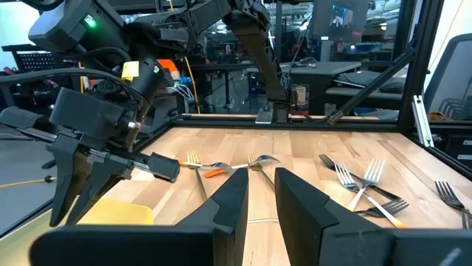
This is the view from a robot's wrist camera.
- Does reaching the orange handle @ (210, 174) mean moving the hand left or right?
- Left
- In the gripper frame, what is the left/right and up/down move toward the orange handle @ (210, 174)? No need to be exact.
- Left 7 centimetres, then down 19 centimetres
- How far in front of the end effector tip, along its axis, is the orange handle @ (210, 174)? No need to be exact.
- 34 centimetres
